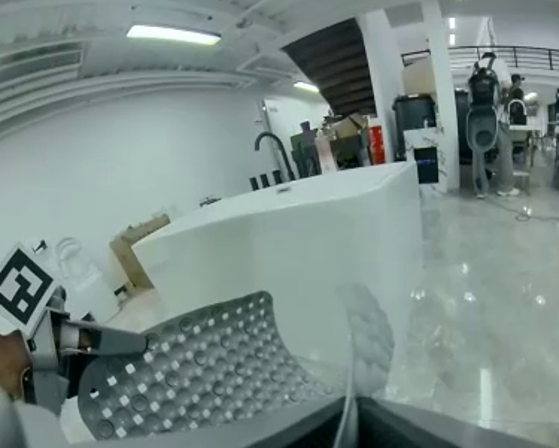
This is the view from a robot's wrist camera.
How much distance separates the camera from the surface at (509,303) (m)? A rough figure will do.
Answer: 0.54m
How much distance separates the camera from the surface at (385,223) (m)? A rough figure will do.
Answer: 0.48m
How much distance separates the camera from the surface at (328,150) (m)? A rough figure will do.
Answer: 1.15m
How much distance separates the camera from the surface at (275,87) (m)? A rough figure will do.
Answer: 5.33m
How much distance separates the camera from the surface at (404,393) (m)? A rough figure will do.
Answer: 0.45m
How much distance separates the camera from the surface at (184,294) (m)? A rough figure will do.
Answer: 1.14m
